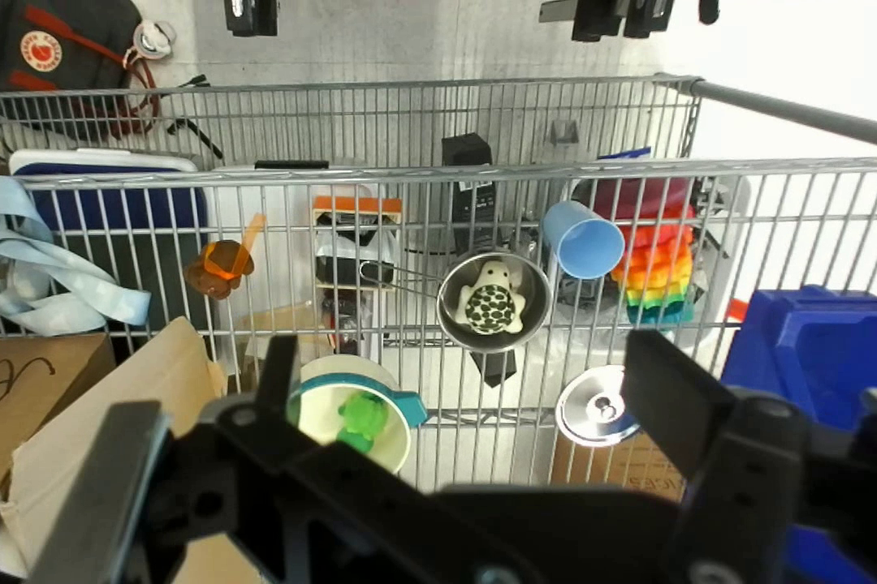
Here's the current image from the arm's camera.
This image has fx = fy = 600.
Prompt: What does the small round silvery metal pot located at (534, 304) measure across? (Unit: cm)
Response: 10.0

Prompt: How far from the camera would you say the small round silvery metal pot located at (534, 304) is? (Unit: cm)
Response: 55.4

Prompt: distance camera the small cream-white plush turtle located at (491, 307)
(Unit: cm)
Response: 54.7

